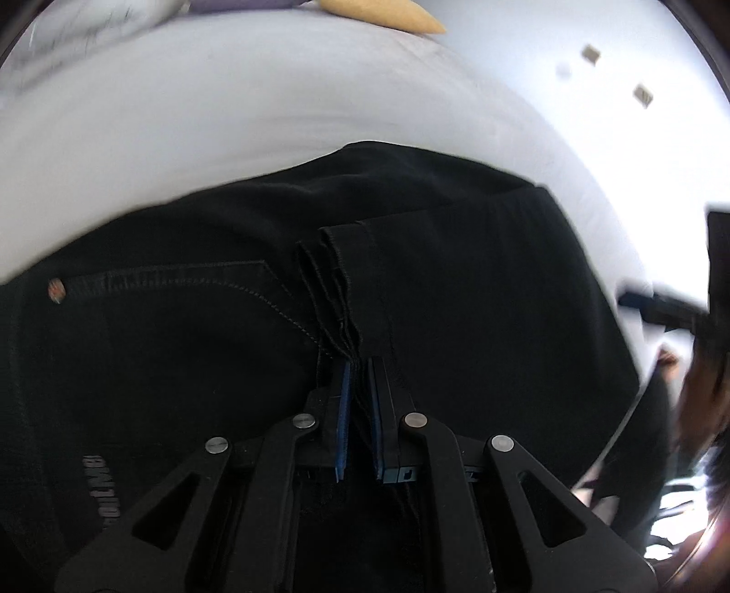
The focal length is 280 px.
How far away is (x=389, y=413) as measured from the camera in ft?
0.292

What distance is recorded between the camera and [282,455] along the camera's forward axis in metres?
0.065

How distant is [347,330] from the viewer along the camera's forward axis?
5.40 inches

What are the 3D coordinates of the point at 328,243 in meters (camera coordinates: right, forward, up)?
(-0.018, 0.152, 0.032)

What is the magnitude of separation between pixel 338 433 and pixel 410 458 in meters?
0.023

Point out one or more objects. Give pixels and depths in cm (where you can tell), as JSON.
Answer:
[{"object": "white bed sheet", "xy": [227, 119]}, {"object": "stacked leg hems", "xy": [342, 273], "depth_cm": 14.6}]

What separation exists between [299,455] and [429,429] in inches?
1.51

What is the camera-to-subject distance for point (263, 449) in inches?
2.63

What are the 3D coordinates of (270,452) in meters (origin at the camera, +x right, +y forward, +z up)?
(-0.025, 0.066, -0.040)

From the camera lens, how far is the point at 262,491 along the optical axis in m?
0.051

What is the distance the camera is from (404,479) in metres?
0.067

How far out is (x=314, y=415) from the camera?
8.4 centimetres

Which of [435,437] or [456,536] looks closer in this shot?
[456,536]

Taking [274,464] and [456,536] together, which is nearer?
[456,536]

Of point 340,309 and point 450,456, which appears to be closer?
point 450,456

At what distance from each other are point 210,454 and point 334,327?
86 millimetres

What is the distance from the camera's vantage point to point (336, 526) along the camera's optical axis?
102 mm

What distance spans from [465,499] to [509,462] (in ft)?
0.069
